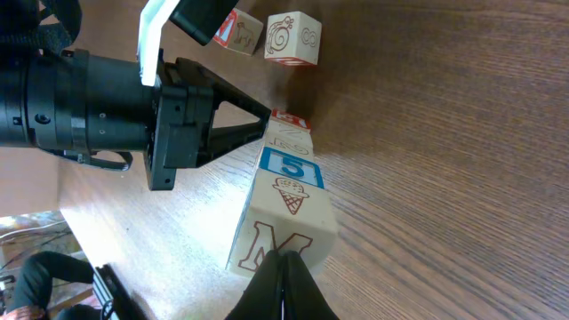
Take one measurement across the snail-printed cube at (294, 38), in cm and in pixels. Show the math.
Real size ≈ 3.9 cm
Edge pixels: (267, 35), (319, 41)
Size in pixels = sqrt((319 - 267)^2 + (41 - 35)^2) = 52 px
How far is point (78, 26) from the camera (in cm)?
13.0
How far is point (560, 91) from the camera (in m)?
0.136
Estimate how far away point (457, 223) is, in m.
0.167
